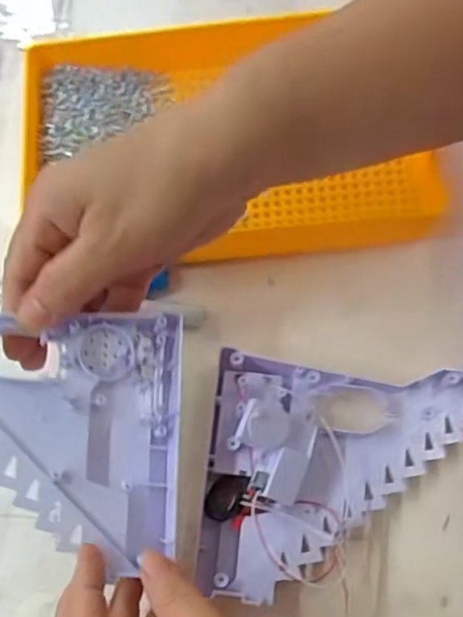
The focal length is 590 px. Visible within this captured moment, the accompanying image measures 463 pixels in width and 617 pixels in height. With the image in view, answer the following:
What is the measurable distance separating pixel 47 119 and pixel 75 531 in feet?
0.876

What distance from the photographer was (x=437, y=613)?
0.952ft

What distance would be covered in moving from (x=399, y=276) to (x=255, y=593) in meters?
0.210

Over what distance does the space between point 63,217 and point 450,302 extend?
0.231 metres

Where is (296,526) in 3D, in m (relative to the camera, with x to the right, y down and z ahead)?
(0.035, 0.119, 0.298)

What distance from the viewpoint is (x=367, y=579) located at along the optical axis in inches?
11.82

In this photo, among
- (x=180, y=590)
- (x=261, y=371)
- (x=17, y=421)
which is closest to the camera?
(x=180, y=590)

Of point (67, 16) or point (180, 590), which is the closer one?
point (180, 590)

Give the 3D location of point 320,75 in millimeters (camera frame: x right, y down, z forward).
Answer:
(37, -93, 275)

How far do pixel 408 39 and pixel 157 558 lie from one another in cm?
25.6

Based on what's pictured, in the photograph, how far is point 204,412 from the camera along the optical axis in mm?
362

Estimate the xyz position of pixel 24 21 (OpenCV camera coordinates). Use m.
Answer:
(-0.147, -0.193, 0.469)

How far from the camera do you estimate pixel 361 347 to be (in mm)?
364

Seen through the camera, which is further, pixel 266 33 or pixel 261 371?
pixel 266 33

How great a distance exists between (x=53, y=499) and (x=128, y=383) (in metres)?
0.069

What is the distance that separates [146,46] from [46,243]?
19.4 centimetres

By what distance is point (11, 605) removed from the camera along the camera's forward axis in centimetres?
30.4

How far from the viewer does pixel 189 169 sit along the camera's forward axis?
0.260 m

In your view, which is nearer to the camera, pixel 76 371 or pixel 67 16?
pixel 76 371

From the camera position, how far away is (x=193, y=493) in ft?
1.107

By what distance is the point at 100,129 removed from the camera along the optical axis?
408mm

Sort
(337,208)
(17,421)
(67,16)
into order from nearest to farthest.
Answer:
(17,421) < (337,208) < (67,16)

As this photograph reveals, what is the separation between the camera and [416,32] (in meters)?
0.282
